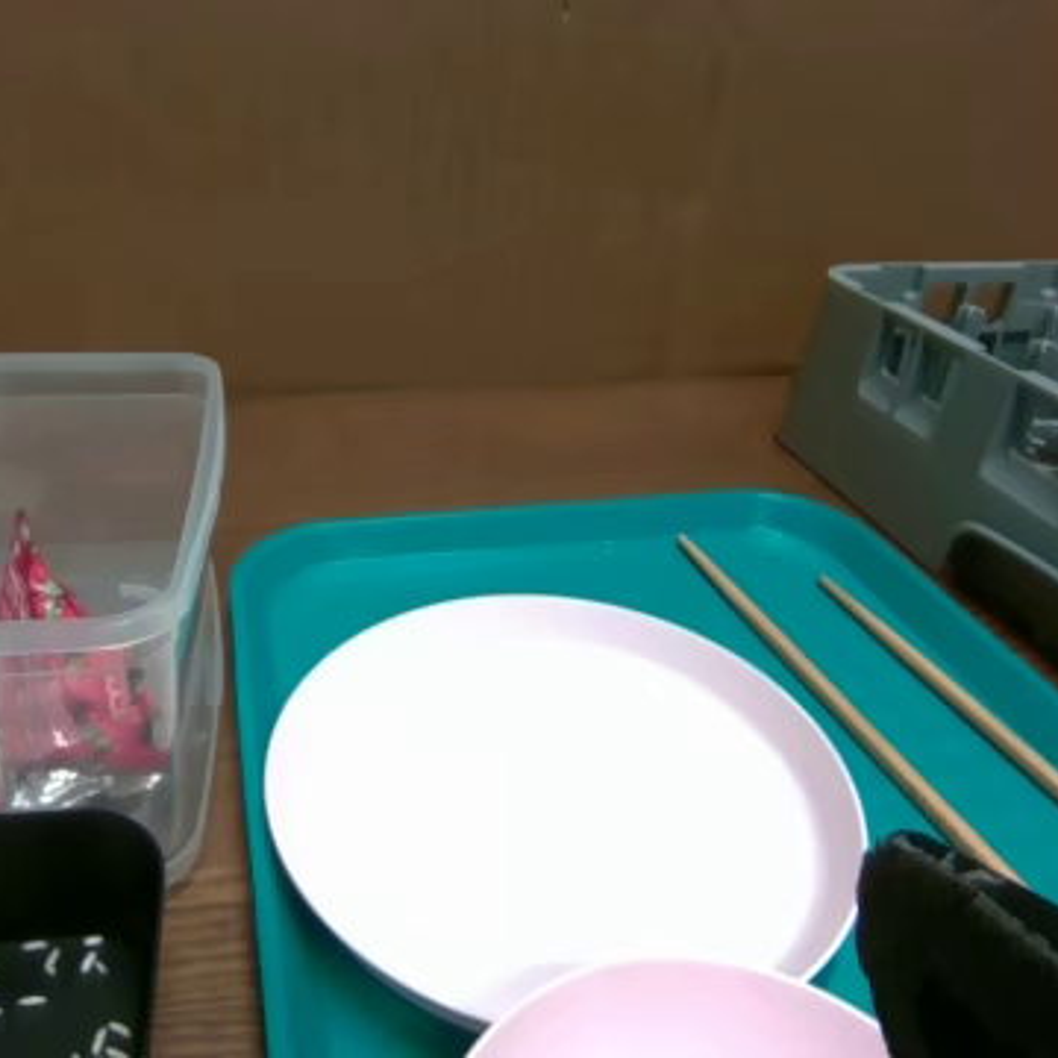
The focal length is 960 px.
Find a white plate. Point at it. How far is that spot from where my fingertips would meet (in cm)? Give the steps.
Where the fingertips would meet: at (398, 870), depth ≈ 9.5 cm
White plate: at (565, 803), depth ≈ 31.3 cm
Ahead = object depth - fingertip depth = 31.3 - 9.5 = 21.8 cm
Right of the fingertips ≈ 5.2 cm
Down from the fingertips ≈ 5.5 cm
Straight-line distance = sqrt(ahead^2 + right^2 + down^2) = sqrt(21.8^2 + 5.2^2 + 5.5^2) = 23.1 cm
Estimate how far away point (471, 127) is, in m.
0.544
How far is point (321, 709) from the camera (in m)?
0.328
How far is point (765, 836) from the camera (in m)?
0.300
